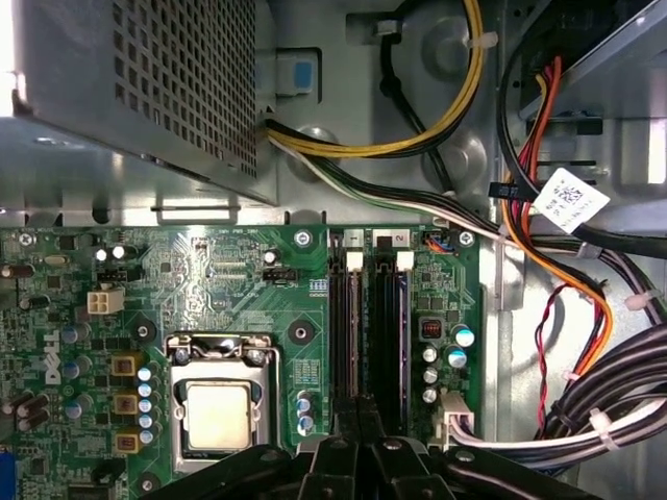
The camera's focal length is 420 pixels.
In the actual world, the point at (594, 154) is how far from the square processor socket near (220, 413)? 20.4 cm or so.
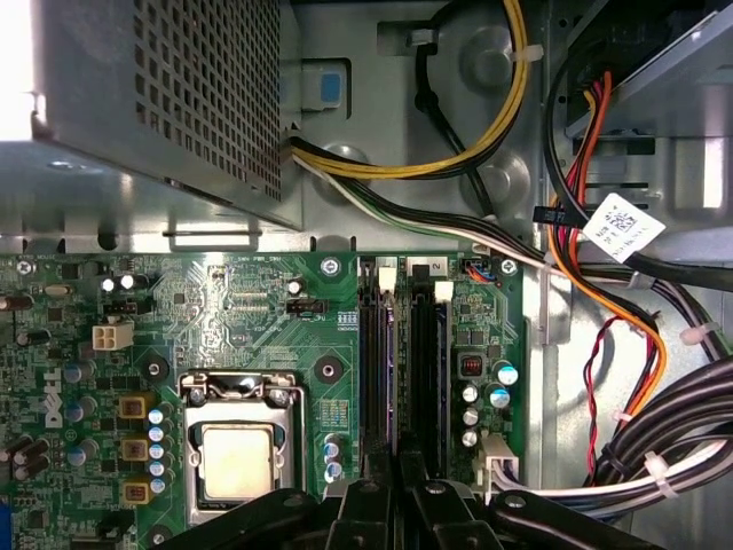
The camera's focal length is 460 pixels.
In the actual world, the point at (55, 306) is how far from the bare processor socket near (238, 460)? 10.3 cm or so.
